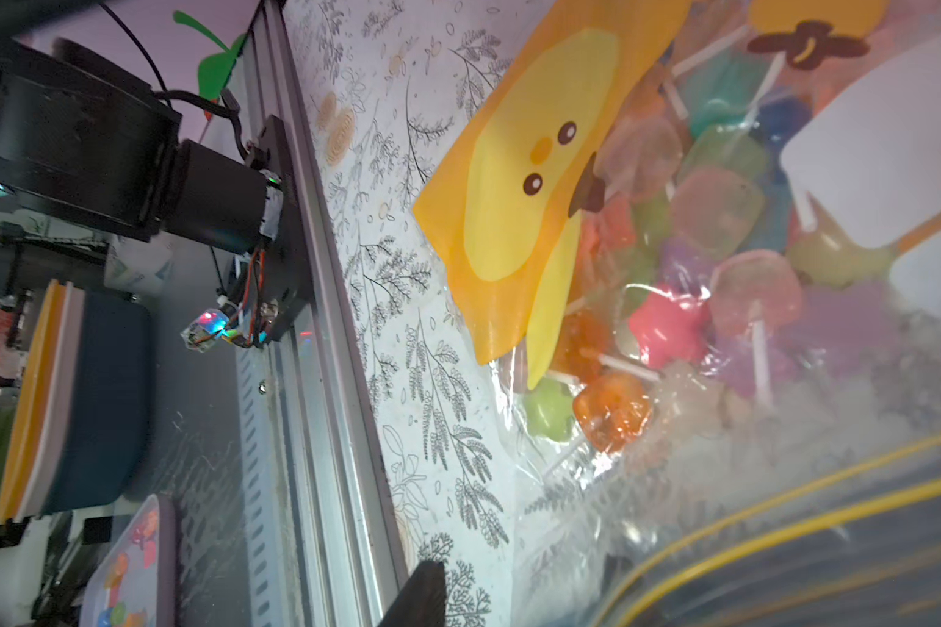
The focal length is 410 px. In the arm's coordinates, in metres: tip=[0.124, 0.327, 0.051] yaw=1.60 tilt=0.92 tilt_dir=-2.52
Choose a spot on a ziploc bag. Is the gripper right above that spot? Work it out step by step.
Ziploc bag: at (757, 293)
Where the gripper would land: (607, 556)
Offset right in the image: about 0.051 m
Offset up in the image: about 0.069 m
Image right, in the arm's axes = (cos(yaw), sin(yaw)) = (cos(1.60), sin(1.60)) = (-0.029, 1.000)
Image up, in the arm's axes = (-sin(yaw), cos(yaw)) = (-1.000, -0.029)
Move = offset right * image right + offset up * image up = 0.051 * (-0.029, 1.000) + 0.069 * (-1.000, -0.029) = (-0.070, 0.049) m
New position = tip + move = (0.124, 0.327) + (-0.070, 0.049) = (0.054, 0.376) m
Length of the move = sqrt((-0.070)^2 + 0.049^2) = 0.085 m
Lined up (within 0.02 m)? 0.085 >= 0.02, so no
